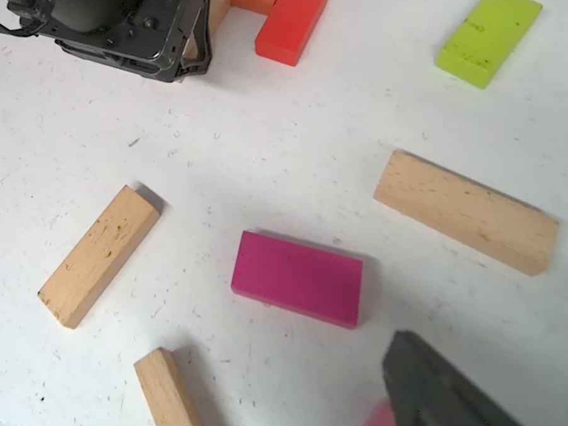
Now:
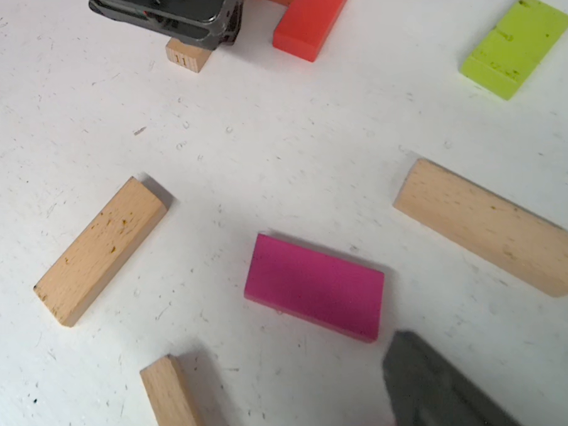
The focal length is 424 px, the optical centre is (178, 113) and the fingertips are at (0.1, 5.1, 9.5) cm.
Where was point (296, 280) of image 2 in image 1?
[280, 273]
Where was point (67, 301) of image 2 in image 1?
[68, 304]
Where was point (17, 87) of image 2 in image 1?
[21, 109]
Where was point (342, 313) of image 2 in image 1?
[324, 302]
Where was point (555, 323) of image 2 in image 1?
[532, 301]
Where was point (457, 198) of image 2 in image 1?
[432, 185]
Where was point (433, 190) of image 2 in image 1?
[408, 180]
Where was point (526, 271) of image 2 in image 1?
[501, 251]
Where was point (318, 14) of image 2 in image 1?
[297, 21]
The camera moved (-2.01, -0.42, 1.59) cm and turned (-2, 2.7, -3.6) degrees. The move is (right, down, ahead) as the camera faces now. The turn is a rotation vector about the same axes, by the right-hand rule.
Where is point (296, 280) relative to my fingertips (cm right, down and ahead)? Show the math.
In image 1: (280, 273)
Lens distortion: small
Corrected for the turn = (280, 273) rotated by (2, -2.7, 3.6) degrees = (248, 260)
Shift in x = 248 - 296 = -48 px
Pixels from centre = 248 - 178 = 70 px
Depth = (focal length * move right - pixels from centre * move ahead) / shift = (424 * (-2.01) - 70 * 1.59) / (-48) = (-852.24 - 111.3) / (-48) = -963.54 / (-48) = 20.1 cm
Right of the camera ≈ 5.6 cm
Down from the camera ≈ 7.4 cm
From the fingertips = (right, down, depth) - fingertips = (5.6, 7.4, 20.1) - (0.1, 5.1, 9.5) = (5.5, 2.3, 10.6) cm
Between the fingers? no
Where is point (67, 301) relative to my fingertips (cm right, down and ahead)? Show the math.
In image 1: (68, 304)
Lens distortion: small
Corrected for the turn = (68, 304) rotated by (2, -2.7, 3.6) degrees = (37, 281)
Shift in x = 37 - 67 = -30 px
Pixels from centre = 37 - 178 = -141 px
Depth = (focal length * move right - pixels from centre * move ahead) / shift = (424 * (-2.01) - (-141) * 1.59) / (-30) = (-852.24 - (-224.19)) / (-30) = -628.05 / (-30) = 20.9 cm
Right of the camera ≈ -5.5 cm
Down from the camera ≈ 8.7 cm
From the fingertips = (right, down, depth) - fingertips = (-5.5, 8.7, 20.9) - (0.1, 5.1, 9.5) = (-5.6, 3.6, 11.4) cm
Between the fingers? no
